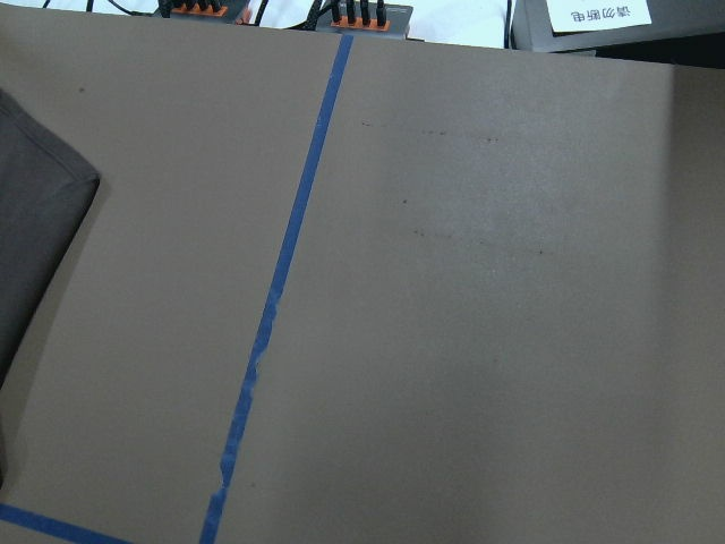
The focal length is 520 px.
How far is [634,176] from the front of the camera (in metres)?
0.363

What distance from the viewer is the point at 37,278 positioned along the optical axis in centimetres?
39.7

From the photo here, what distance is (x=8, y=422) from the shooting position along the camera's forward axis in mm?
370

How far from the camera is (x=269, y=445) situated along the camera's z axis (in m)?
0.342

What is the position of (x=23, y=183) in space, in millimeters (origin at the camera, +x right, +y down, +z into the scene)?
(-278, -71, 426)

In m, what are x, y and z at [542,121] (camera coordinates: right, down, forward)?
(0.130, -0.109, 0.383)

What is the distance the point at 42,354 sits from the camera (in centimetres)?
38.1

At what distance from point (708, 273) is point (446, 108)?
0.693 feet

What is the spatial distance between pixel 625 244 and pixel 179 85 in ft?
1.196

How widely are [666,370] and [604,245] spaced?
8.7 cm

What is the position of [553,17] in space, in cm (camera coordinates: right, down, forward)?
(16.1, -21.5, 44.5)

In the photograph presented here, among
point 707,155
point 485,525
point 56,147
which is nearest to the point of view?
point 485,525

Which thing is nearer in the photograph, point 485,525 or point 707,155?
point 485,525

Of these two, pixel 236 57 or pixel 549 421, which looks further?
pixel 236 57

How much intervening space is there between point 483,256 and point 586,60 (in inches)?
6.85

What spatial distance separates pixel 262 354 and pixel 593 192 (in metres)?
0.255

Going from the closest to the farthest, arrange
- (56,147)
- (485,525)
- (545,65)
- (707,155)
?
1. (485,525)
2. (707,155)
3. (545,65)
4. (56,147)

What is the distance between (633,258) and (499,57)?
0.599 feet

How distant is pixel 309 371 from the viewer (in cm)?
35.2

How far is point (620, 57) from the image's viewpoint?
0.439m

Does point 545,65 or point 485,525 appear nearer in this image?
point 485,525

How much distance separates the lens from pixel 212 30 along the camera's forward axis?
1.463ft

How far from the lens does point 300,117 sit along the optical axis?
41.0 centimetres
